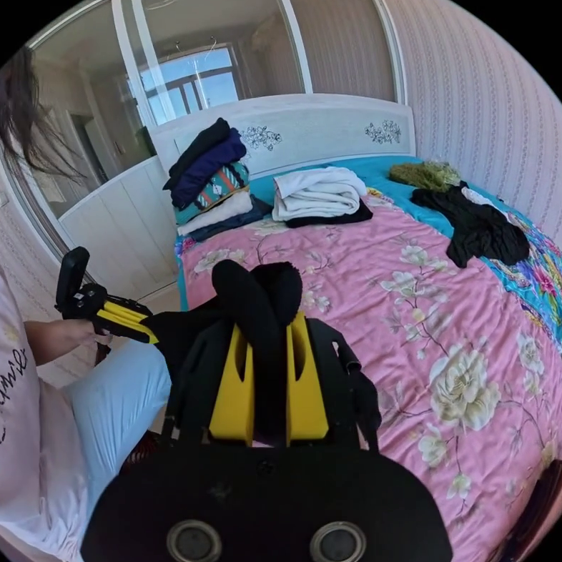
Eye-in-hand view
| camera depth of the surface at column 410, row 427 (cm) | 24.7 |
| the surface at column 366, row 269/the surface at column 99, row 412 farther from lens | surface at column 366, row 269 |
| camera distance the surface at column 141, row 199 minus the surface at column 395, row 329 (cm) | 74.0 |
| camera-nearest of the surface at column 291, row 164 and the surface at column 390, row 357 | surface at column 390, row 357 |
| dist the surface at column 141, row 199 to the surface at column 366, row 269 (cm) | 142.9 |
